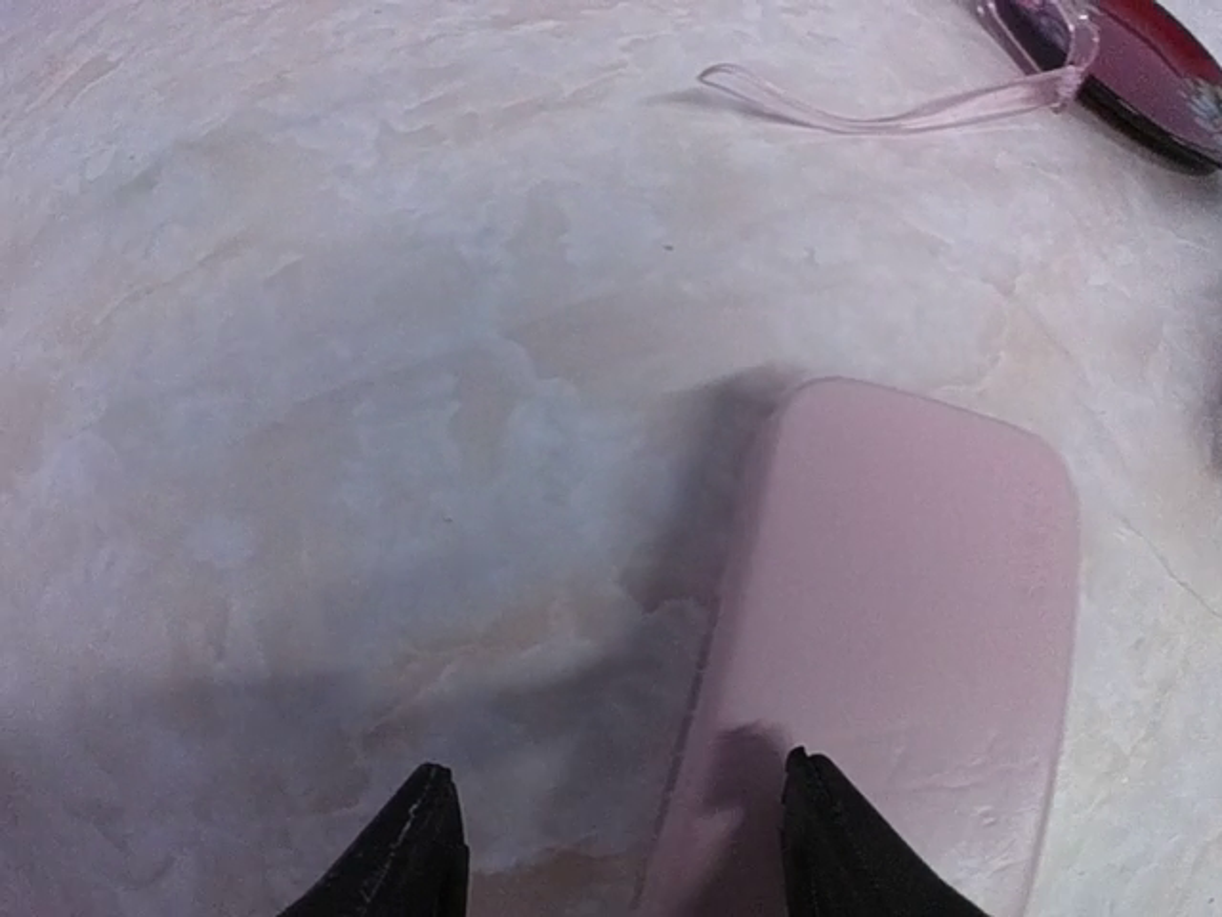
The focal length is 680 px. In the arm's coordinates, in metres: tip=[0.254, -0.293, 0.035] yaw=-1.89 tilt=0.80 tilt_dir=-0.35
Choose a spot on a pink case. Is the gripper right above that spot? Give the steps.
Pink case: at (892, 635)
Going straight down, the gripper lands at: (615, 771)
Gap right in the picture ≈ 0.046 m
Gap up in the picture ≈ 0.023 m
Picture right, in the arm's axes = (cos(yaw), sin(yaw)) = (cos(-1.89), sin(-1.89)) = (-0.314, -0.949)
Picture up, in the arm's axes = (-sin(yaw), cos(yaw)) = (0.949, -0.314)
Move = gap right * picture right + gap up * picture up = 0.046 * (-0.314, -0.949) + 0.023 * (0.949, -0.314) = (0.007, -0.051) m
Goal = tip + move = (0.254, -0.293) + (0.007, -0.051) = (0.261, -0.344) m
Distance to move = sqrt(0.007^2 + (-0.051)^2) = 0.051 m
Lined up (within 0.02 m)? 0.051 >= 0.02, so no
